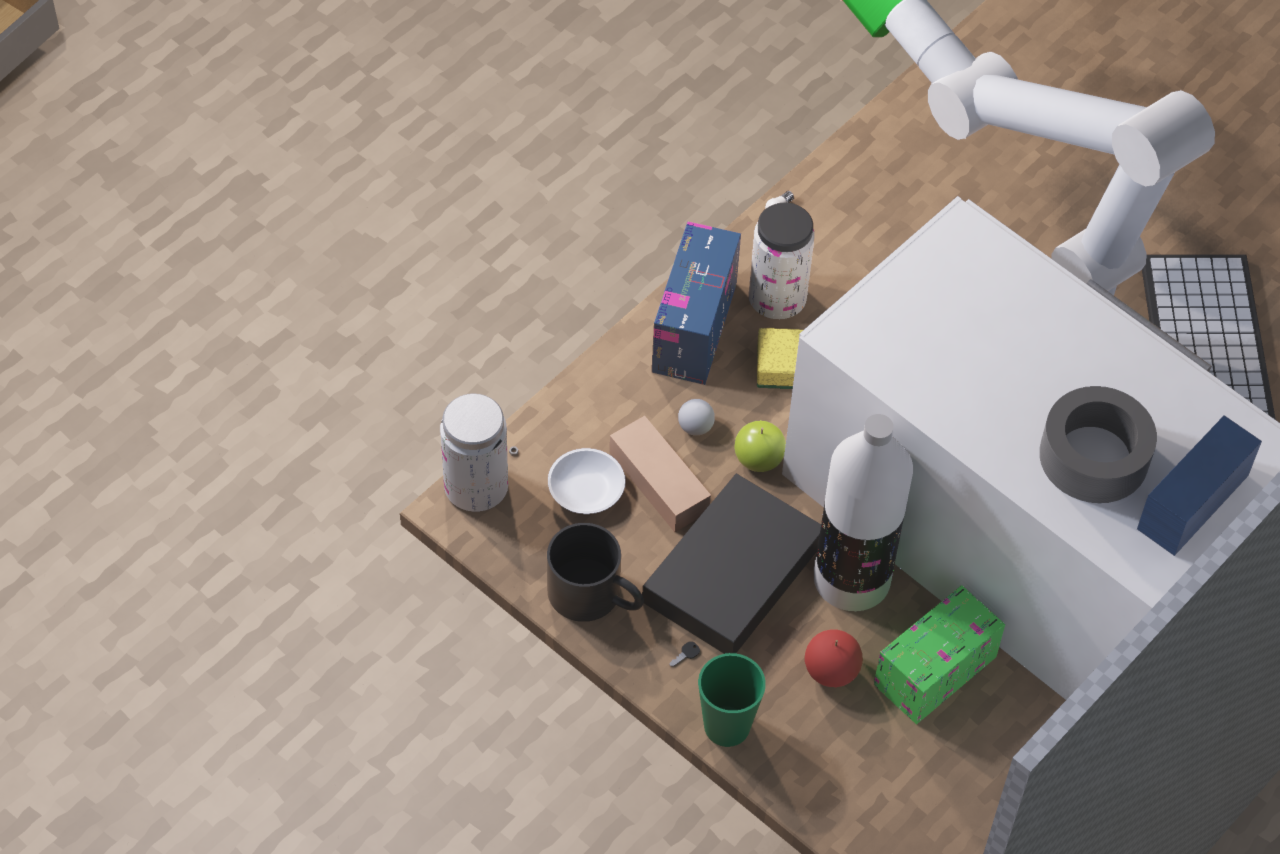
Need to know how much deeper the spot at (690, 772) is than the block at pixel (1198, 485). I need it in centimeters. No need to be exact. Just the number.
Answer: 108
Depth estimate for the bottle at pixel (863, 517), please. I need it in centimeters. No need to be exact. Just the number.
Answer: 291
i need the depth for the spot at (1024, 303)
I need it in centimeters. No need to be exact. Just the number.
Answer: 298
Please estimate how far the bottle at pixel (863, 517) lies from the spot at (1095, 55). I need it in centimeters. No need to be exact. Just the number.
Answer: 93
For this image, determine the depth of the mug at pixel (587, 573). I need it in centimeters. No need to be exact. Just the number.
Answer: 309
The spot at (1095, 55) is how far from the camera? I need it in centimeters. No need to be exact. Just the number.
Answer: 354
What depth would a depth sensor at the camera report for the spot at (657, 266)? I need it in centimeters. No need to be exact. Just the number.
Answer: 435
